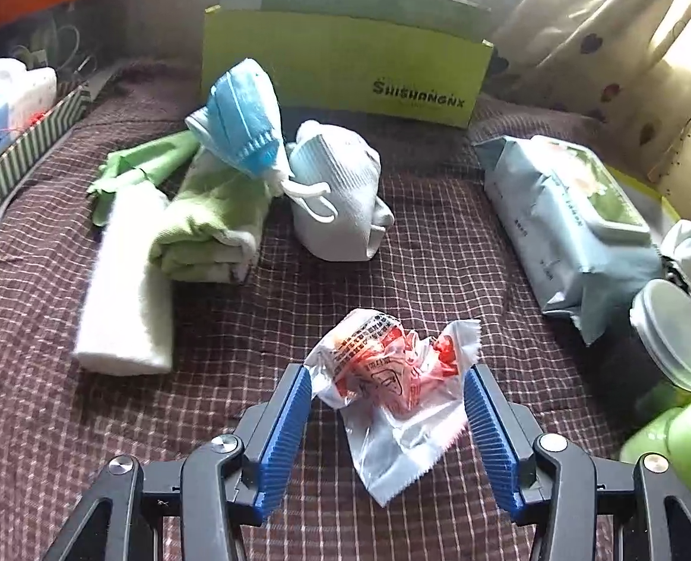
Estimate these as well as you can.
### Now determine: the lime-green box lettered SHISHANGNX @ 344,60 or the rolled white towel @ 125,291, which is farther from the camera?
lime-green box lettered SHISHANGNX

### What's the 3D distance the lime-green box lettered SHISHANGNX @ 344,60 to the spot at 313,205 (centimetres)?
19.8

### Estimate the camera's range to the spot at 279,83. Measure in centimetres.
30.0

### distance the blue face mask @ 244,120 and the rolled white towel @ 125,291
Measure in centimetres.
9.7

